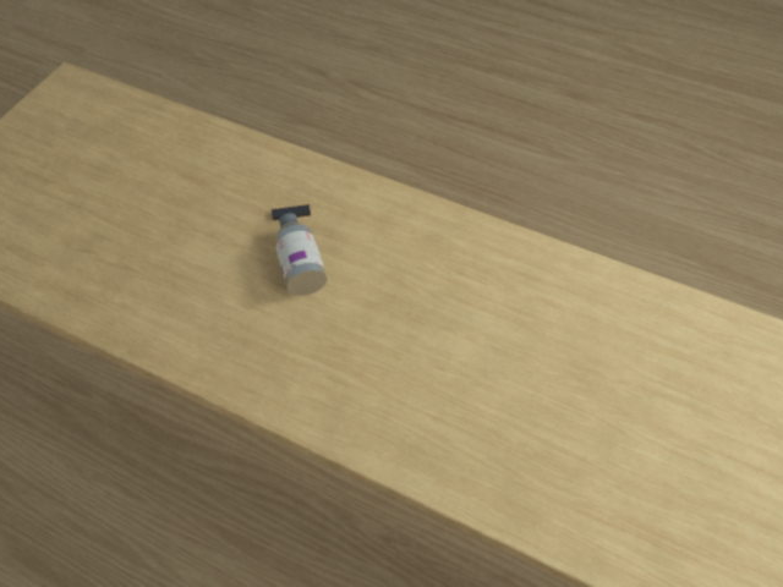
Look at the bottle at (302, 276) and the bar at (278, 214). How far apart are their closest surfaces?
3.0 centimeters
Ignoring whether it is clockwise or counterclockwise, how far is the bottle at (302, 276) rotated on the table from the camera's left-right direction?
72 degrees
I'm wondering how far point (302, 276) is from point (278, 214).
17.4 centimeters
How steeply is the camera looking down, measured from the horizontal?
56 degrees
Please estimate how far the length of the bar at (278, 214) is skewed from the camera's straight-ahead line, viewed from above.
76 degrees
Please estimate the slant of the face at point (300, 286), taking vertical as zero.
0 degrees
